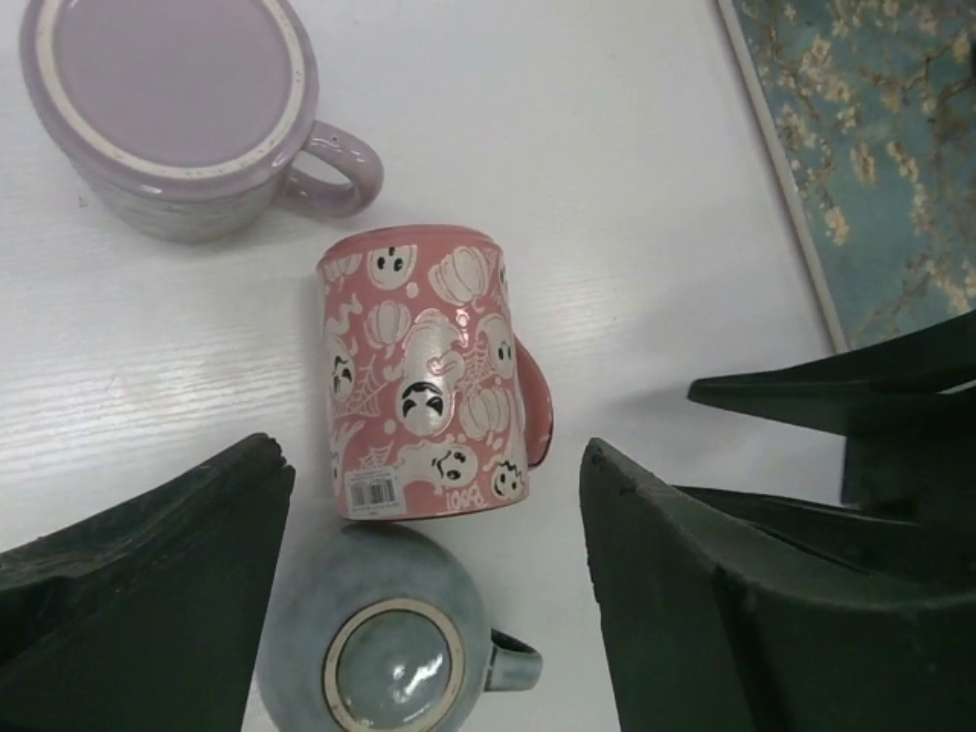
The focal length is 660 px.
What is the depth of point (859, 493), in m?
0.293
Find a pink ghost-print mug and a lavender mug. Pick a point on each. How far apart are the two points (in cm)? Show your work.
Pink ghost-print mug: at (439, 412), depth: about 25.8 cm
Lavender mug: at (170, 83), depth: about 23.8 cm
Offset in the image plane: about 15.5 cm
Depth offset = 25.8 - 23.8 = 2.0 cm
Straight-line distance = sqrt(offset in the image plane^2 + depth offset^2) = sqrt(15.5^2 + 2.0^2) = 15.6 cm
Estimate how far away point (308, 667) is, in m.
0.238
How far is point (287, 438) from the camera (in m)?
0.323
